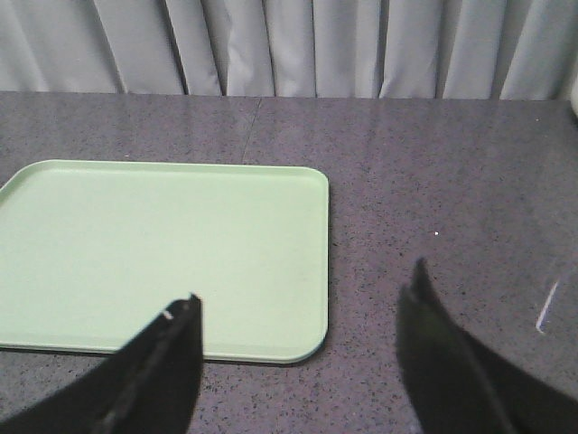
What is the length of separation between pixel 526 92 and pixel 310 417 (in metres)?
0.627

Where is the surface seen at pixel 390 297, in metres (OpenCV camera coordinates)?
(0.092, 0.081, 0.394)

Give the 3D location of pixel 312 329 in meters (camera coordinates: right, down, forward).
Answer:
(0.022, 0.101, 0.367)

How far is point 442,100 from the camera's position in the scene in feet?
2.325

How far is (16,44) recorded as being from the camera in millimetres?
733

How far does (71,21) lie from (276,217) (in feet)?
1.623

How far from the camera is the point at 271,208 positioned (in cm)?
49.0

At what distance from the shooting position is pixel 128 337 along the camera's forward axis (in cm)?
36.0

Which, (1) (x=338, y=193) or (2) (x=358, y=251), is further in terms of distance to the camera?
(1) (x=338, y=193)

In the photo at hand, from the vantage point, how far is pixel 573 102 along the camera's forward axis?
2.068 feet

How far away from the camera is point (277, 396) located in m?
0.325

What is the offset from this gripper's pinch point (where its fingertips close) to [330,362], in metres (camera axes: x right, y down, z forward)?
(0.032, 0.089, 0.230)

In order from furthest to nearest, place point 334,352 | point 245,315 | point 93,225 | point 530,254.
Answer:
point 93,225
point 530,254
point 245,315
point 334,352

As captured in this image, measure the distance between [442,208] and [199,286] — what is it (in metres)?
0.277

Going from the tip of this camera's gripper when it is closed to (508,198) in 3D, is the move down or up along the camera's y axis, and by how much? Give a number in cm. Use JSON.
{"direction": "up", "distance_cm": 4.1}

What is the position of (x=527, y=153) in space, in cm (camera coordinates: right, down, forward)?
(31.3, -6.9, 58.2)

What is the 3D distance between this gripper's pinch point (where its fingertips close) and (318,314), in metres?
0.269

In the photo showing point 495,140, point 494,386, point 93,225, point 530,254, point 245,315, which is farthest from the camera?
point 495,140

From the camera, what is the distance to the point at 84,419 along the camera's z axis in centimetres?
6.5

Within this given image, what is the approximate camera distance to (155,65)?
729 mm

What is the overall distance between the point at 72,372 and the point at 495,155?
528 millimetres

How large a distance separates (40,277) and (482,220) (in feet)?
1.453

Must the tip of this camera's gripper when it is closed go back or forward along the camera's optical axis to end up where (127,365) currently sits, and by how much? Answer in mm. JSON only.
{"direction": "back", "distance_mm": 35}

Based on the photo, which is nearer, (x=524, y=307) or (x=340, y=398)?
(x=340, y=398)

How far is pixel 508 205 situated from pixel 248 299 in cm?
30.9

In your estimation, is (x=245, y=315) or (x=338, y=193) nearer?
(x=245, y=315)

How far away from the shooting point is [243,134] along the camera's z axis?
63.4 cm
